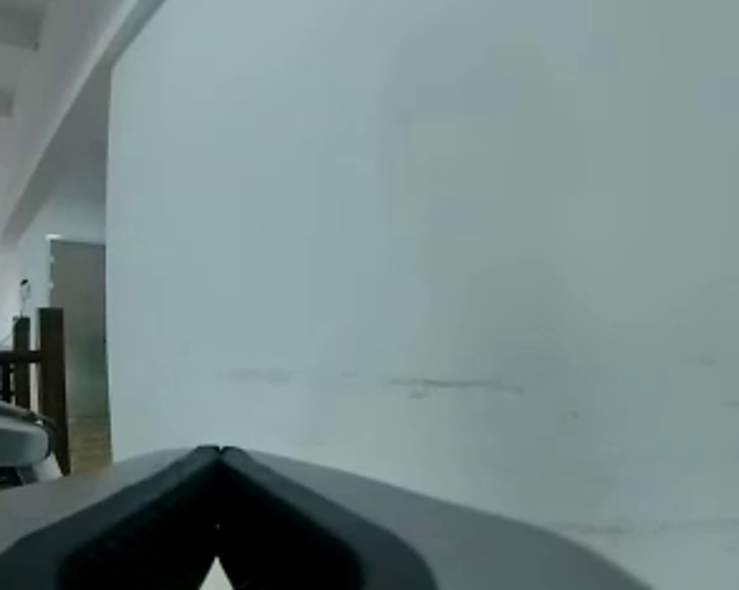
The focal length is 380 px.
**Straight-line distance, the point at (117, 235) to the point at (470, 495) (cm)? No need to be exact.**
approximately 107cm

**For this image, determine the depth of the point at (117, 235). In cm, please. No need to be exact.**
approximately 94cm

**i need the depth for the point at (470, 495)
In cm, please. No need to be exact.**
approximately 43cm

